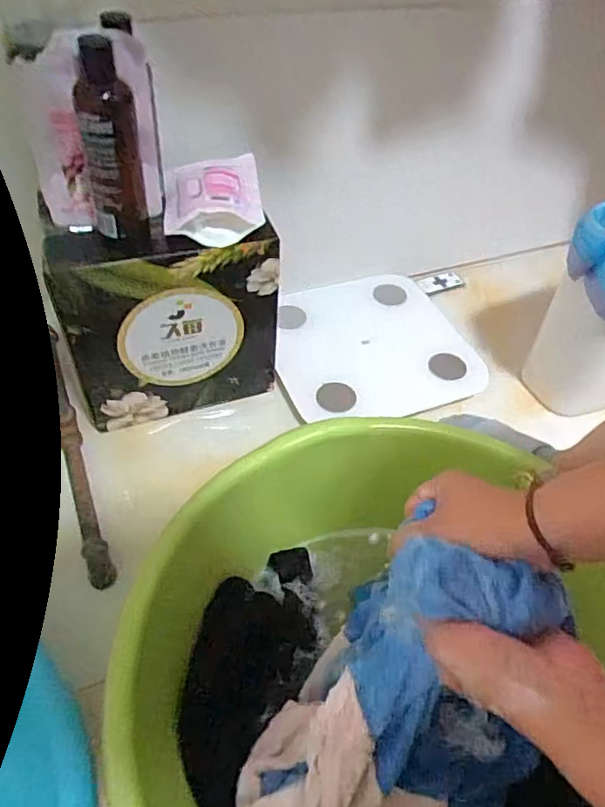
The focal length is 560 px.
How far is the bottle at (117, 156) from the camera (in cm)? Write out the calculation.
Endpoints: (95, 32), (131, 253)
Actual span: about 21.3 cm
Span in pixels = sqrt((131 - 95)^2 + (253 - 32)^2) = 224 px
Distance = focal length * actual span / span in pixels = 560 * 21.3 / 224 = 53.2 cm
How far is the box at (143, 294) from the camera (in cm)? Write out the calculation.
Endpoints: (46, 289), (277, 291)
Actual span: about 28.6 cm
Span in pixels = sqrt((277 - 46)^2 + (291 - 289)^2) = 231 px
Distance = focal length * actual span / span in pixels = 560 * 28.6 / 231 = 69.3 cm
